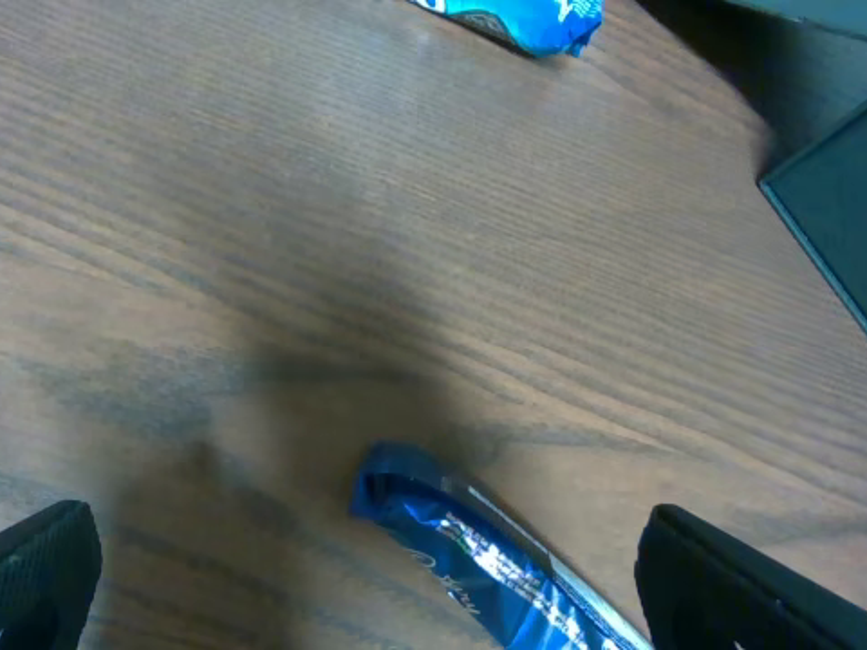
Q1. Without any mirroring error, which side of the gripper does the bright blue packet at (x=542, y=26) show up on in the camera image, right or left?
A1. Right

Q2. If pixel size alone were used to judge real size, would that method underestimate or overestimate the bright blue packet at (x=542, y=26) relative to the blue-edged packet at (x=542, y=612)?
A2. Underestimate

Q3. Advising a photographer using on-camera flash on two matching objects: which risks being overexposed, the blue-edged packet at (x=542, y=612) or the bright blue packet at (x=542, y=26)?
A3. The blue-edged packet

